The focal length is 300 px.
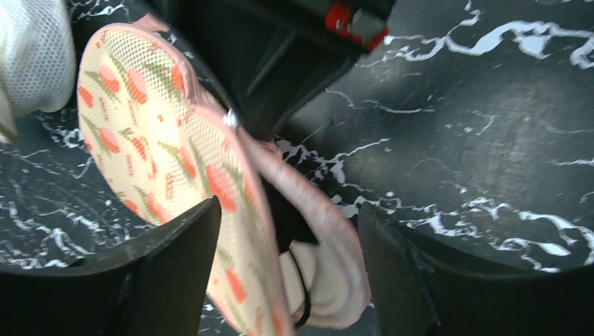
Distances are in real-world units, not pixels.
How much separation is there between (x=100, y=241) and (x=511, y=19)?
0.45 metres

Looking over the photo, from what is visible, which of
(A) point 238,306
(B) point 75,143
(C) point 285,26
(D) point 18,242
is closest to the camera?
(C) point 285,26

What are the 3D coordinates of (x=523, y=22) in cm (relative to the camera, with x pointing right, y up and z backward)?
(16.1, 10.3, -20.7)

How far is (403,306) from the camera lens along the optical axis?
0.292ft

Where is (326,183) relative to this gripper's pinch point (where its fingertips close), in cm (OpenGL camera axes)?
(3.1, 0.8, -10.7)

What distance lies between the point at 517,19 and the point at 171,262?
0.26 m

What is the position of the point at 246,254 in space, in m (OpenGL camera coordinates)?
(-0.022, -0.042, -0.151)

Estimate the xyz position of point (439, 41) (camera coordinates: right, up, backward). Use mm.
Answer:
(112, 98, -226)

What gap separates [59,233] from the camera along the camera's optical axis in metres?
0.38

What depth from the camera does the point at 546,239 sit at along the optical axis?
0.20 m

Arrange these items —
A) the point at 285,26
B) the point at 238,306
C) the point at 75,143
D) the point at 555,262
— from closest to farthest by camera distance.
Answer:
the point at 285,26
the point at 238,306
the point at 555,262
the point at 75,143

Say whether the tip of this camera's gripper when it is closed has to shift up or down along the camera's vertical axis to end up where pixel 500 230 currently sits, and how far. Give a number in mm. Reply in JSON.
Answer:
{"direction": "down", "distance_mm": 23}

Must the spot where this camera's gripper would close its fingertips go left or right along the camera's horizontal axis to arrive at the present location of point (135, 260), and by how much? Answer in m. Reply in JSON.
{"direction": "left", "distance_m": 0.037}

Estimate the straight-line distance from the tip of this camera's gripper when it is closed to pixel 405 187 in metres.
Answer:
0.12

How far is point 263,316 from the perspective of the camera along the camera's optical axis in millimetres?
157

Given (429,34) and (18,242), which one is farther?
(18,242)

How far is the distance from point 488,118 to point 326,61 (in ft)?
0.55

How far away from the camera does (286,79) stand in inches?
4.68

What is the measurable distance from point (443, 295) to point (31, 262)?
519mm

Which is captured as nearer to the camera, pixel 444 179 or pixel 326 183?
pixel 444 179

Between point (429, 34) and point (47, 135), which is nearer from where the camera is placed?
point (429, 34)

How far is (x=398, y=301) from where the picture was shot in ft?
0.31

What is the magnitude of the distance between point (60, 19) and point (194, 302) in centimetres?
36.4

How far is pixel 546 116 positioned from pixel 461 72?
62 millimetres

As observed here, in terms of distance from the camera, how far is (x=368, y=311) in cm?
24.2

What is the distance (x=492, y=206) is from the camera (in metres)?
0.21

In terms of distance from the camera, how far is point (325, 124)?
258 millimetres
